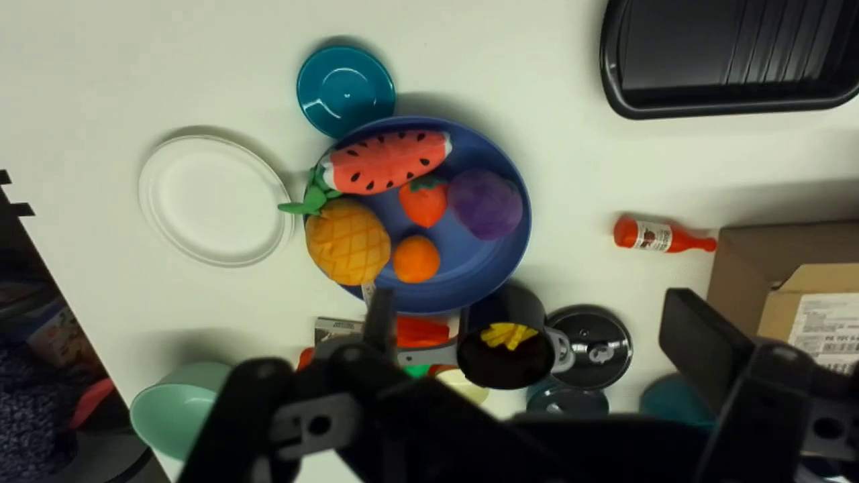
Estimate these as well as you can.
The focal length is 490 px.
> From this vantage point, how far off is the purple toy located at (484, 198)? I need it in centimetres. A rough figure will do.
roughly 48 centimetres
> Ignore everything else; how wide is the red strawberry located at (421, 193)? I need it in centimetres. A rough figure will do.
roughly 5 centimetres
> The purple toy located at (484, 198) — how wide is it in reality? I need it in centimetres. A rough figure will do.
roughly 8 centimetres
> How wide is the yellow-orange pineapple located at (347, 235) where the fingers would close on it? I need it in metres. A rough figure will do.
roughly 0.08 metres
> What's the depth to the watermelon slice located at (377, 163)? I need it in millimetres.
roughly 473 millimetres
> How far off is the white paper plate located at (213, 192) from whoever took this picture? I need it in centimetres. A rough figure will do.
roughly 57 centimetres
